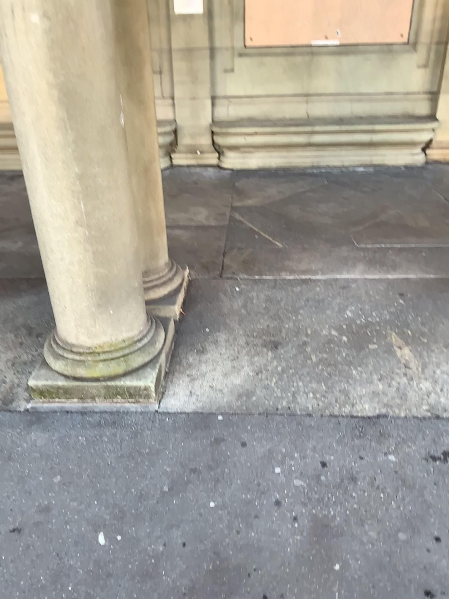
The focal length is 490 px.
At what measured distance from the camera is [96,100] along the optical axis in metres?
1.77

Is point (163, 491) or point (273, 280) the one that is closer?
point (163, 491)

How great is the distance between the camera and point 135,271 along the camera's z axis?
7.17 ft

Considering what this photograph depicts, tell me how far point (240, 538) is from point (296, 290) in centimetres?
174

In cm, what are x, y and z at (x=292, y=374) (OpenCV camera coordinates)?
(33, 39, 239)

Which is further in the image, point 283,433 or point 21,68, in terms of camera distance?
point 283,433

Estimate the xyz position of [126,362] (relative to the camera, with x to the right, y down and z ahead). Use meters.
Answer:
(-0.44, 0.31, 2.23)

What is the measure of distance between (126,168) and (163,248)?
0.89 m

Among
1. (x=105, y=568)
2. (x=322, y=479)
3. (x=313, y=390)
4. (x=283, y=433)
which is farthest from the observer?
(x=313, y=390)

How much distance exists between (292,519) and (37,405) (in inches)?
49.5

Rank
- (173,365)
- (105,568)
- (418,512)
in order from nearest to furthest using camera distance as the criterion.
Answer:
(105,568) → (418,512) → (173,365)

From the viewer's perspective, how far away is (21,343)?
8.77 ft

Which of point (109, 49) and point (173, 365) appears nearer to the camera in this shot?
point (109, 49)

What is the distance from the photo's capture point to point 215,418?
2137 millimetres

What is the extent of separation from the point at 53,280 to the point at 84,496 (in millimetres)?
867

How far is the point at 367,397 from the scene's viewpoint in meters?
2.23

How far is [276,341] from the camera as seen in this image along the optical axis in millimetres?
2631

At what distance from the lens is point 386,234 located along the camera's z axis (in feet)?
12.9

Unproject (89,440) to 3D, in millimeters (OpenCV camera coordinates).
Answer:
(-560, 611, 2059)

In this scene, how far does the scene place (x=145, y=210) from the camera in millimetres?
2391

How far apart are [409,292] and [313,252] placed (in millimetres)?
781

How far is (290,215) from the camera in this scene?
4.39 m

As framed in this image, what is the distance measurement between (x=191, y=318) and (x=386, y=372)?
3.60 ft
